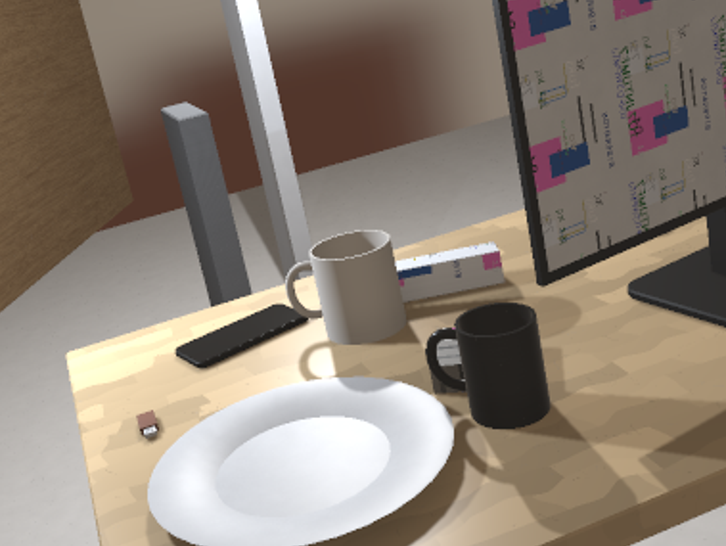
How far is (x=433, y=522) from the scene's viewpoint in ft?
2.366

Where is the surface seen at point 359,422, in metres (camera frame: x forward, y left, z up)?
(0.874, 0.004, -0.135)

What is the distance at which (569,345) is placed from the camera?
945mm

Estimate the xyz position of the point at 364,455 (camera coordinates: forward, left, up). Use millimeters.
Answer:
(819, -1, -154)

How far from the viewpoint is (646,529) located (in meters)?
0.703

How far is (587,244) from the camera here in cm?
87.5

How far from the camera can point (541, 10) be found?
2.610ft

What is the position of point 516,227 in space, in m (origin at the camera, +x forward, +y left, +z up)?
(1.305, -0.209, 0.063)

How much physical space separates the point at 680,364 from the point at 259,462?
0.385m

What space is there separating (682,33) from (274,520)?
569mm

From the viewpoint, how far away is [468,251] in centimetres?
112.9

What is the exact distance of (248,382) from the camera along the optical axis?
1007mm

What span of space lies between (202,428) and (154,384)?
17.1 centimetres

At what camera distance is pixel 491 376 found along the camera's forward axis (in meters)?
0.808

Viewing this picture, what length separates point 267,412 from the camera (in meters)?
0.911
